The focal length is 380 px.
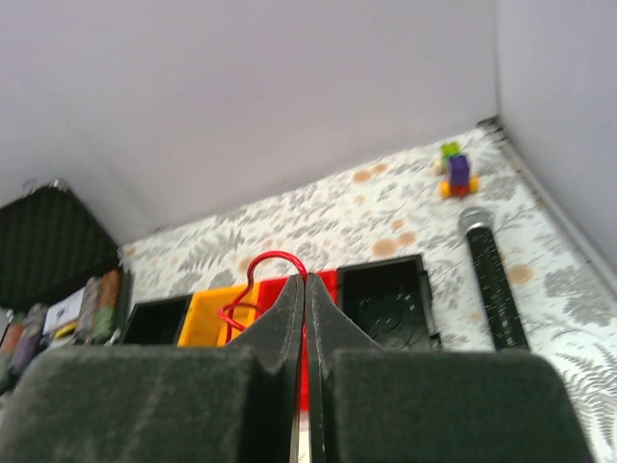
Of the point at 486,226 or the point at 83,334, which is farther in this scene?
the point at 83,334

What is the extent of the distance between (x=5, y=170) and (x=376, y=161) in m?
0.772

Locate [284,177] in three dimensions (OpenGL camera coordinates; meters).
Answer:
(-0.053, 0.129, -0.834)

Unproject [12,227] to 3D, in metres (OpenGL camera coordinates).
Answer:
(-0.599, 0.017, -0.756)

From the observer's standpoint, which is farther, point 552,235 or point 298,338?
point 552,235

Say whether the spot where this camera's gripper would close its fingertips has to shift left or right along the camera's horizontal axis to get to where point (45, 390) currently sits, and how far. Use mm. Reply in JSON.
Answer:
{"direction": "left", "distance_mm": 21}

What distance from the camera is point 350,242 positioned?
671 mm

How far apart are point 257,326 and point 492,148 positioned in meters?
0.728

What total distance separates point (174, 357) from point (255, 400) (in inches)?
0.50

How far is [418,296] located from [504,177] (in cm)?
27.6

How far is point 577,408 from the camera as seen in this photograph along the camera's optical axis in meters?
0.401

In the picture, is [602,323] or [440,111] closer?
[602,323]

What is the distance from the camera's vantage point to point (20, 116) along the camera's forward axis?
701 mm

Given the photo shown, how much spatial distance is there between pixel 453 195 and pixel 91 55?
0.662 metres

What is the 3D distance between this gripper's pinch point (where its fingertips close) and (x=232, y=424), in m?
0.117

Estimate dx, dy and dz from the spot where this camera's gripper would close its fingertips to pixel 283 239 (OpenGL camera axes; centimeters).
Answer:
(-4.7, 1.1, -59.0)

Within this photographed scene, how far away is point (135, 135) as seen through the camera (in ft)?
2.442

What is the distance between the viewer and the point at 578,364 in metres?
0.426

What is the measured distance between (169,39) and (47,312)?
0.622 meters

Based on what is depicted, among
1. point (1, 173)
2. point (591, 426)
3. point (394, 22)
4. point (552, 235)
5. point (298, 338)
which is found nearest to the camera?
point (298, 338)

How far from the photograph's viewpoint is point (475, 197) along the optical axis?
63.8cm

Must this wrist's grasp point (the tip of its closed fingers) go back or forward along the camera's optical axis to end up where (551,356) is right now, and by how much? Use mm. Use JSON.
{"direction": "forward", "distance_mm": 292}

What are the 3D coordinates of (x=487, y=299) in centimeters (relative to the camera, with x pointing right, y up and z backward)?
(22.8, -8.2, -48.2)

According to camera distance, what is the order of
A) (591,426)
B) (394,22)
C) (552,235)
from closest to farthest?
1. (591,426)
2. (552,235)
3. (394,22)

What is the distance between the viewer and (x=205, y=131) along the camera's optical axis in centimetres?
74.8

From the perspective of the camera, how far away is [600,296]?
0.465m

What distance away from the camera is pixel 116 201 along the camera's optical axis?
2.792ft
